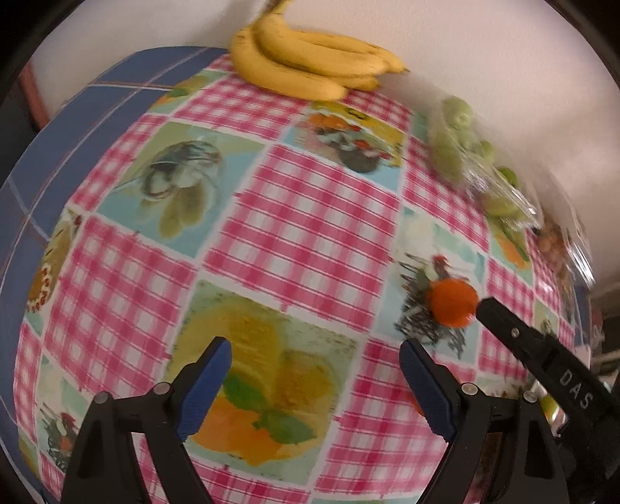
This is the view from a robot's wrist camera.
In the actual world, the surface at (276, 457) is how far from the surface at (204, 283)? Use cm.
Answer: Approximately 12.3 cm.
In the actual world, the surface at (257, 288) is how far from the surface at (136, 369)? Use cm.
Answer: Approximately 10.2 cm.
In the actual world, the surface at (479, 295) is how far from the surface at (197, 198)? Use cm.
Answer: Approximately 26.4 cm.
Give me the depth of the surface at (276, 457). Use cm.
Answer: Approximately 11.9 cm.
Is the surface at (197, 198) nearer the camera than the surface at (232, 389) is? Reply YES or NO.
Answer: NO.
which one is more distant the surface at (204, 283) or the surface at (479, 295)
Answer: The surface at (479, 295).
distance from camera to the surface at (136, 369)? Use cm.
Answer: Approximately 11.3 cm.
Range to the surface at (257, 288)? Use cm.
Answer: Approximately 14.9 cm.
